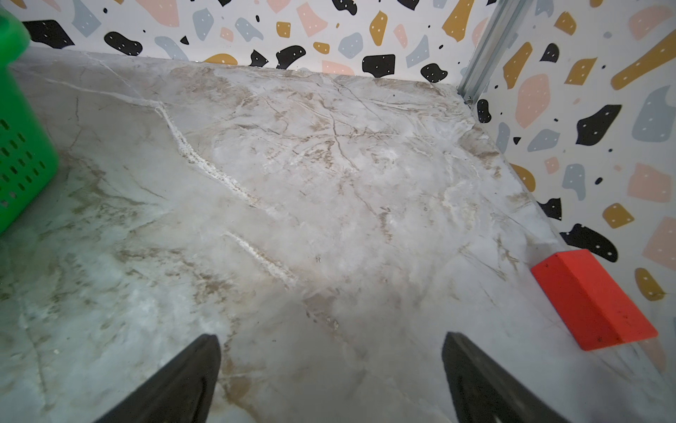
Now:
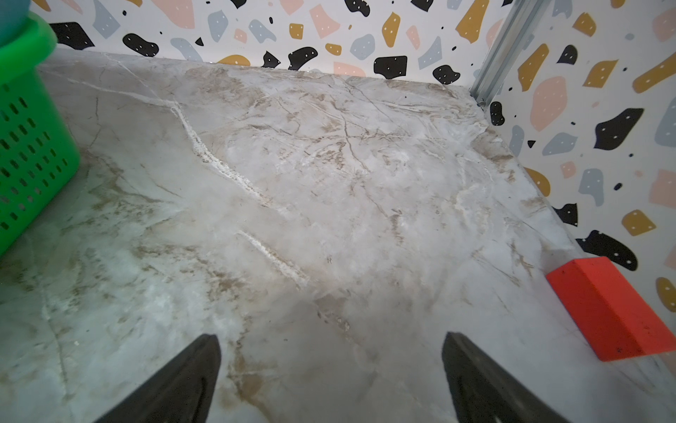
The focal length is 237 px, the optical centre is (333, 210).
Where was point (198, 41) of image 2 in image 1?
[183, 40]
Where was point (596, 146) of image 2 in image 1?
[577, 142]
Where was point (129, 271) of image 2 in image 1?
[112, 275]
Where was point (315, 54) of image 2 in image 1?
[303, 53]
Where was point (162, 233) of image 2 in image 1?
[146, 236]
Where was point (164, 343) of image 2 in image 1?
[149, 349]
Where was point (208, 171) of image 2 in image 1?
[194, 172]
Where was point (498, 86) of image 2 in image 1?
[485, 84]
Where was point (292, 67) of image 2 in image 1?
[279, 65]
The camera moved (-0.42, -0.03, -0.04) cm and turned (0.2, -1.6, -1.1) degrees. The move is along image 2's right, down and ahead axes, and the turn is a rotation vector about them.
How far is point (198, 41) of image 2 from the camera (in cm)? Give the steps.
Match in image 1: (183, 40)
Lens distortion: small, but non-square pixels can throw off triangulation
Depth: about 37.2 cm
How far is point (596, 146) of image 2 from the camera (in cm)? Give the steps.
Match in image 1: (577, 142)
Lens distortion: small
Corrected for the turn = (577, 142) rotated by (-0.2, 1.6, 1.1) degrees = (592, 146)
Shift in x = 592 - 596 = -4 px, too small to triangulate
Depth: about 26.3 cm
